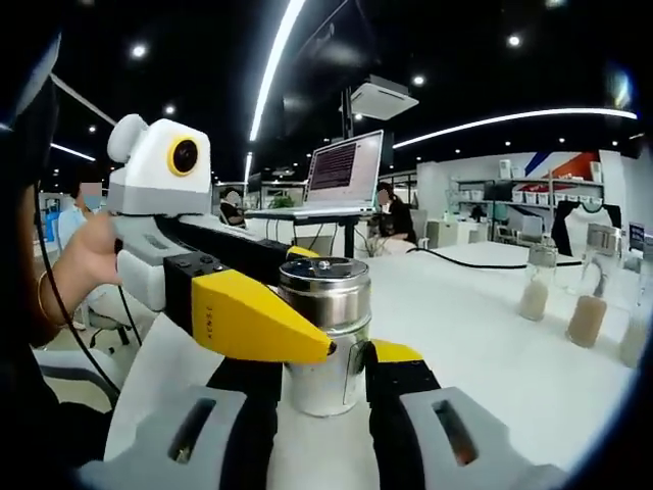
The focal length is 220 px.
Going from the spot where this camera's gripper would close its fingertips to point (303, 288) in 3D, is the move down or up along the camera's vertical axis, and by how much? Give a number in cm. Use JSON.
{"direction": "up", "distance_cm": 3.8}

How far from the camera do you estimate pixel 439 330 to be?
186mm

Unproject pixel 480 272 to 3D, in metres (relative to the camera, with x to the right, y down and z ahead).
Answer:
(0.332, 0.058, 0.366)

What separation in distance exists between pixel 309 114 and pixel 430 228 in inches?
117.75

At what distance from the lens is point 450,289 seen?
292mm

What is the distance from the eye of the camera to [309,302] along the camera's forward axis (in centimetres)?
8.2

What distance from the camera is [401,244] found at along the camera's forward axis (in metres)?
1.878

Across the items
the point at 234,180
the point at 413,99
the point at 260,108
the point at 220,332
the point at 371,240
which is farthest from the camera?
the point at 234,180

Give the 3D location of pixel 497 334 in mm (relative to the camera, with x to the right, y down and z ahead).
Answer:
(179, 92, 153)

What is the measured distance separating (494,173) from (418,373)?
18.564 feet

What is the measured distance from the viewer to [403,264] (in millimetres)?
452

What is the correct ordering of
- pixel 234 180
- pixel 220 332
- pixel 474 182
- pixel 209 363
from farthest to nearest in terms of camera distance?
pixel 234 180 → pixel 474 182 → pixel 209 363 → pixel 220 332

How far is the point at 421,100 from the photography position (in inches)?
109.55

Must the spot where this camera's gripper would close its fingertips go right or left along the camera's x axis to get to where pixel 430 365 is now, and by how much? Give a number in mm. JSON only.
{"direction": "right", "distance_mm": 73}

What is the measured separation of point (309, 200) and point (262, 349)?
77.6 centimetres

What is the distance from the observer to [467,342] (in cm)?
15.4

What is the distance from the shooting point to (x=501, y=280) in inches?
12.00

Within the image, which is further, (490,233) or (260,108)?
(490,233)

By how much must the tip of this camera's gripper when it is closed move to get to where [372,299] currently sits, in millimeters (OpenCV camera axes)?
(56, 18, 148)

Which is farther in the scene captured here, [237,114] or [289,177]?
[289,177]

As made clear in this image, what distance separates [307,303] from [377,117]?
152.38 inches

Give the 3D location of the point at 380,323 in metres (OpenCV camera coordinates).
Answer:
(0.061, 0.083, 0.213)

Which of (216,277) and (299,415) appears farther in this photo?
(299,415)

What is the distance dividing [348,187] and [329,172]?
0.440 ft

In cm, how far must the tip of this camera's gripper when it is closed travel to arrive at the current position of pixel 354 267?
5.6

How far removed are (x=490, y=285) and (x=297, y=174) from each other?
531.6 cm

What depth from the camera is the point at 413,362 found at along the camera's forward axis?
7.6 cm
